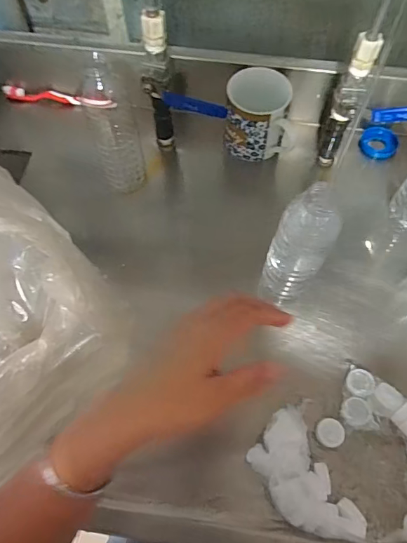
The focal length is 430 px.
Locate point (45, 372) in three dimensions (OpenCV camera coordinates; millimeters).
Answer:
(-164, 105, 445)

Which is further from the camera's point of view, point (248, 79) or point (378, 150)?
point (378, 150)

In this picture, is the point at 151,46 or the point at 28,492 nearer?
the point at 28,492

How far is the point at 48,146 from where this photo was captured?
82.3 centimetres

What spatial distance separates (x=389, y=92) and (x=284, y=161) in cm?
21.6

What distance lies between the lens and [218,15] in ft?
2.15

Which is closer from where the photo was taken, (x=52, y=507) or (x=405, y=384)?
(x=52, y=507)

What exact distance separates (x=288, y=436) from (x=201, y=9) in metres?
0.61

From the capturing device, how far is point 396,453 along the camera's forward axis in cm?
48.6

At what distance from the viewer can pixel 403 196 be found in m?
0.58

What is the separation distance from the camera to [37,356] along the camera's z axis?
17.48 inches

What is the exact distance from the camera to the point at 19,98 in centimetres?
71.0

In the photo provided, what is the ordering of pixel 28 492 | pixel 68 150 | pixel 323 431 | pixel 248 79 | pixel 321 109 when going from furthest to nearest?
pixel 68 150, pixel 321 109, pixel 248 79, pixel 323 431, pixel 28 492

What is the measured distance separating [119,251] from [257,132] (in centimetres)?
26.8

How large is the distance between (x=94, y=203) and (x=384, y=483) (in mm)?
511

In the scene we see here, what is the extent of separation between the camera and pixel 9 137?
0.76 meters

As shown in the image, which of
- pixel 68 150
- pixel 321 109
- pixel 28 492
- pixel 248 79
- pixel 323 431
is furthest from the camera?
pixel 68 150

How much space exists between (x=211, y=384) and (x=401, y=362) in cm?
45.4

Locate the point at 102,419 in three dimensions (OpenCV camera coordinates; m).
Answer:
(-0.071, 0.104, 0.300)

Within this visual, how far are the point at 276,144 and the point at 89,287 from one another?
0.37 meters

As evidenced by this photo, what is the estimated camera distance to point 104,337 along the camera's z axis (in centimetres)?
44.3

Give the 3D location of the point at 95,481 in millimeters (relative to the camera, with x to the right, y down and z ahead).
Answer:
(-74, 145, 296)

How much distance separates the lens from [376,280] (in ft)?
2.18
